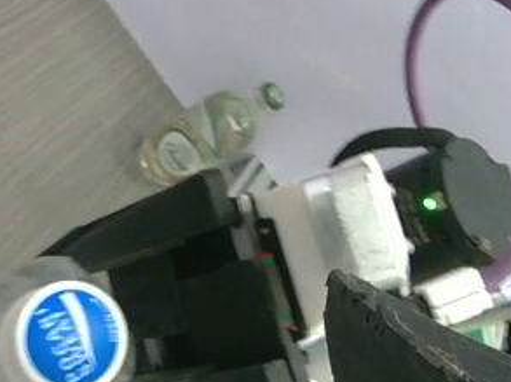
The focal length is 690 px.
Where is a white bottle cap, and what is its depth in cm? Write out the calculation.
Location: (65, 346)
Opposite edges: (4, 341), (129, 341)
Size in the image = 129 − 4 = 125 px
Physical size ≈ 3.1 cm
Distance from the camera = focal length × physical size / size in the image = 690 × 3.1 / 125 = 17.1 cm
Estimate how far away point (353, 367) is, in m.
0.126
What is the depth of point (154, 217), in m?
0.270
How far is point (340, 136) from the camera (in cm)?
81.1
